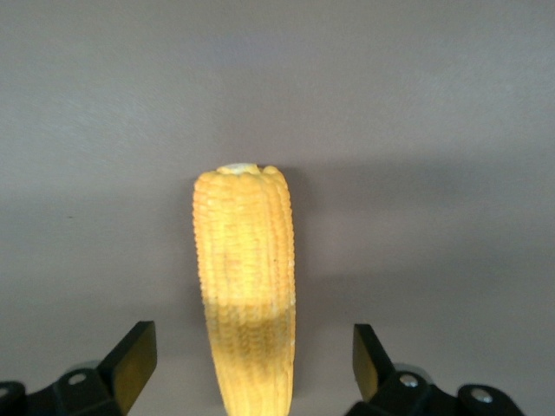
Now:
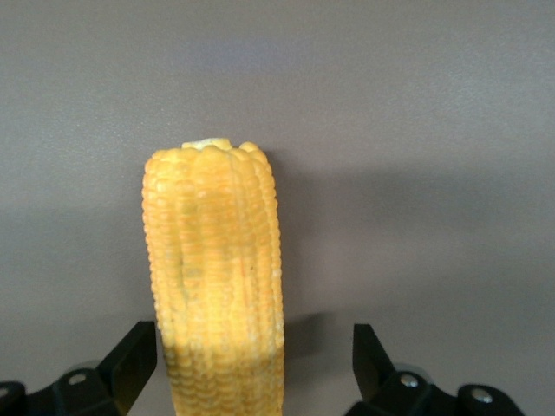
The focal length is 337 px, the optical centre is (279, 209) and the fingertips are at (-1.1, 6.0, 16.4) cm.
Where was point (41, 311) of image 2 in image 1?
[102, 291]
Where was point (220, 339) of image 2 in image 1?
[251, 310]
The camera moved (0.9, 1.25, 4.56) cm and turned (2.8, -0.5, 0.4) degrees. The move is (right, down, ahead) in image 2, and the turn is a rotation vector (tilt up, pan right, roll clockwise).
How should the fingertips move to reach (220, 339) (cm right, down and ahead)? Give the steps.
Same point in image 1: (251, 310)
Lens distortion: small
With the camera's turn undone = (251, 310) rotated by (-2.8, 0.5, -0.4) degrees = (254, 328)
Shift in x = 254 - 220 = 34 px
Pixels from centre = 254 - 279 = -25 px
Depth = (focal length * move right - pixels from centre * move ahead) / shift = (337 * 0.9 - (-25) * 4.56) / 34 = (303.3 - (-114)) / 34 = 417.3 / 34 = 12.3 cm
Right of the camera = (x - centre x) * depth / focal length = (220 - 279) * 12.3 / 337 = -2.2 cm
Down from the camera = (y - centre y) * depth / focal length = (339 - 209) * 12.3 / 337 = 4.7 cm
From the fingertips = (right, down, depth) - fingertips = (-2.2, 4.7, 12.3) - (-1.1, 6.0, 16.4) = (-1.1, -1.3, -4.1) cm
If I closed now, would that point be between the fingertips? maybe
